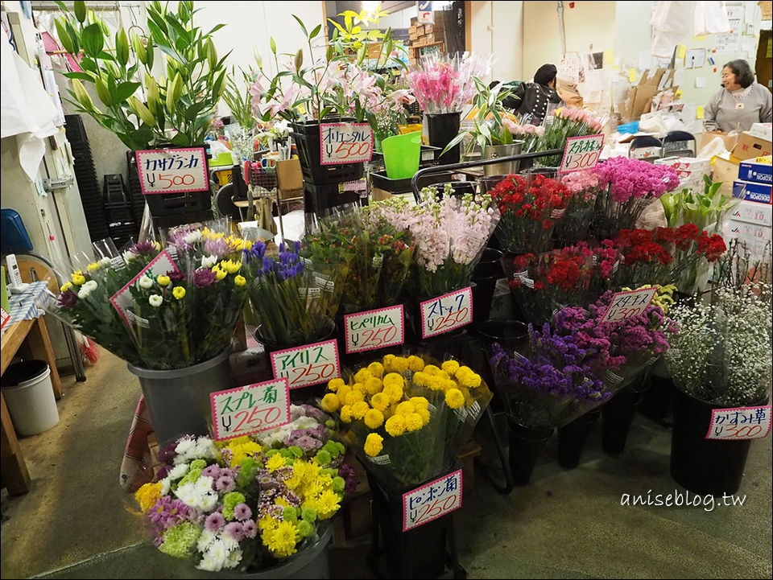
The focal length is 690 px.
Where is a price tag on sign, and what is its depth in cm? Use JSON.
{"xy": [250, 409], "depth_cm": 154.2}
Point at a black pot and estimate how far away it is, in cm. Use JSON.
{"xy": [703, 451], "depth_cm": 214.5}
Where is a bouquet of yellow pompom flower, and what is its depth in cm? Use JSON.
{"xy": [408, 416], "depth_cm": 154.1}
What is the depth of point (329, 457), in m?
1.520
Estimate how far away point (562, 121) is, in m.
2.340
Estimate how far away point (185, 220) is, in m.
1.744
